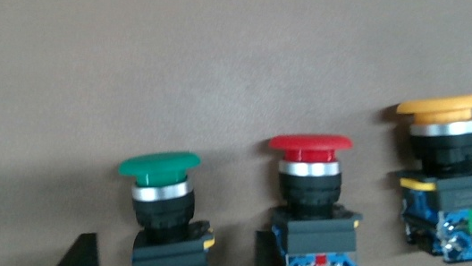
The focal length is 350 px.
- How long is a straight line from the fingertips to the green-capped button at 155,170 (cm)? Return JSON.
- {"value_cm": 4.0}
